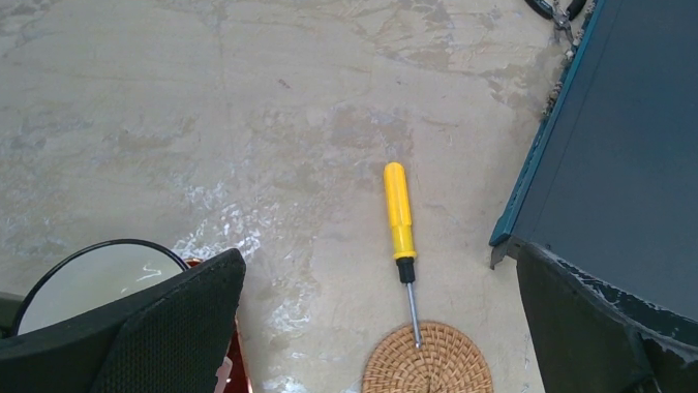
The forward offset of the cork coaster at (427, 373) from the gripper's fingertips along the gripper's pointing direction is three centimetres.
With respect to the gripper tips, the lateral displacement of the cork coaster at (427, 373) is two centimetres to the right.
